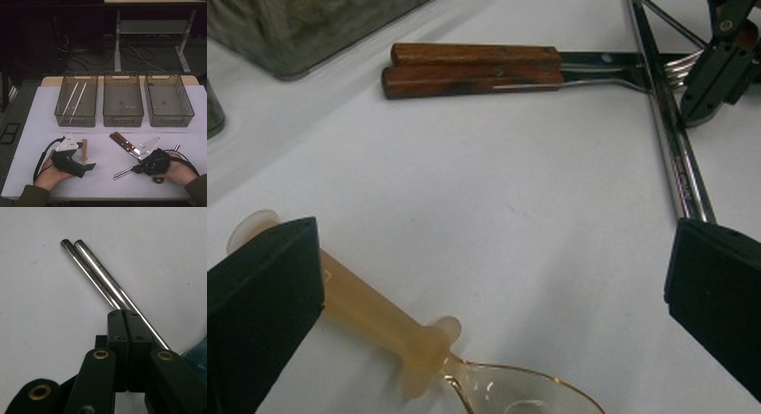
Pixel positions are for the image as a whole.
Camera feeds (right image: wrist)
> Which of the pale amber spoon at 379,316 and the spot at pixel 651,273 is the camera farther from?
the spot at pixel 651,273
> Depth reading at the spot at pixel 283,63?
18.1 cm
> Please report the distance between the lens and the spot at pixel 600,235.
16.2 cm
